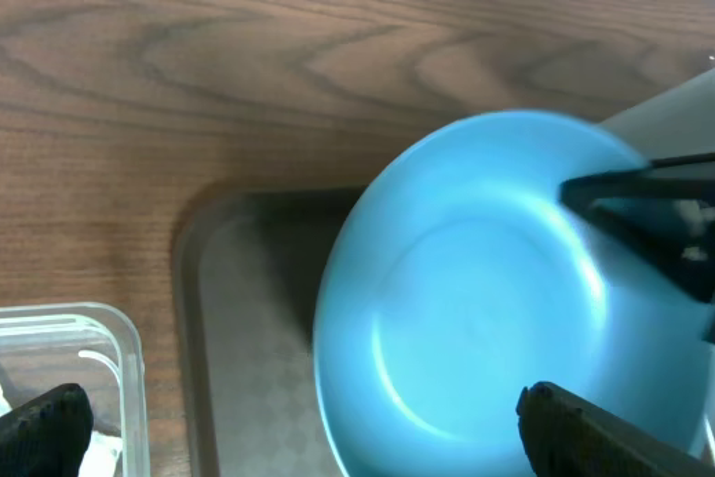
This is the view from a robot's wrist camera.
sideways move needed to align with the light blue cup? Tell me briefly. Maybe 3.6 inches right.
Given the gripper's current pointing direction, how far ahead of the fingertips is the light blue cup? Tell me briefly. 4.9 inches forward.
